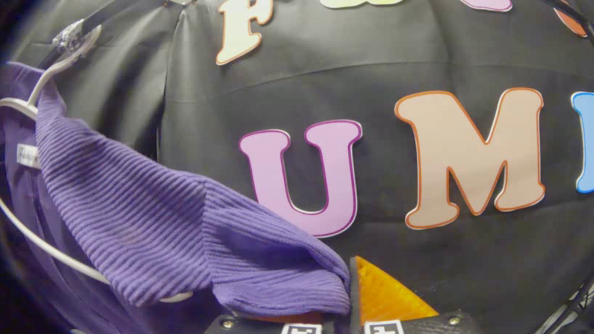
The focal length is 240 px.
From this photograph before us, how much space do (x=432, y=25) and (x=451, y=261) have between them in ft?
2.03

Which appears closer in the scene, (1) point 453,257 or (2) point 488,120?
(2) point 488,120

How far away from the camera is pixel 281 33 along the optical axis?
0.54m

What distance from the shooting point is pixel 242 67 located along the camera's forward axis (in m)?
0.58

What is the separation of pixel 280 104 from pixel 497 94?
1.581 feet

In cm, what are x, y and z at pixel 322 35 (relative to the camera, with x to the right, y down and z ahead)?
(4.8, -36.5, 48.5)

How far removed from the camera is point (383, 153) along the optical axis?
1.379ft

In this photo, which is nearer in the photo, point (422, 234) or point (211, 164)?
point (422, 234)

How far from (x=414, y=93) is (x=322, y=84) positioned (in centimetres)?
19.8

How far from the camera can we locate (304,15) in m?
0.52

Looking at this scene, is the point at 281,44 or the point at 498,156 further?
the point at 281,44

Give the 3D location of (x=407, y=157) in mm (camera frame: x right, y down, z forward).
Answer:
(205, -21, 398)

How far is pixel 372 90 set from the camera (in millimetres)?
426

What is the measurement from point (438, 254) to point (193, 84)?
0.85 metres

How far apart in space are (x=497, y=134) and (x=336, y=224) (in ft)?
1.30

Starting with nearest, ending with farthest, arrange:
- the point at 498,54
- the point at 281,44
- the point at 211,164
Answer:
the point at 498,54
the point at 281,44
the point at 211,164

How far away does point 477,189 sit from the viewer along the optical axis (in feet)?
1.14

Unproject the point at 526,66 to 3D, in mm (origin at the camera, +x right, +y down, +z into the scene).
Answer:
(511, -271, 286)

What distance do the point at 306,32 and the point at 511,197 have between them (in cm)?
65.7

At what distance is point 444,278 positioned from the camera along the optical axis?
0.38 metres

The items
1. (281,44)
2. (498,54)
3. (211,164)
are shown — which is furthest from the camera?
(211,164)

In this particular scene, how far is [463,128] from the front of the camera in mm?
341

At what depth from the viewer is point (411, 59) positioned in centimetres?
39.3
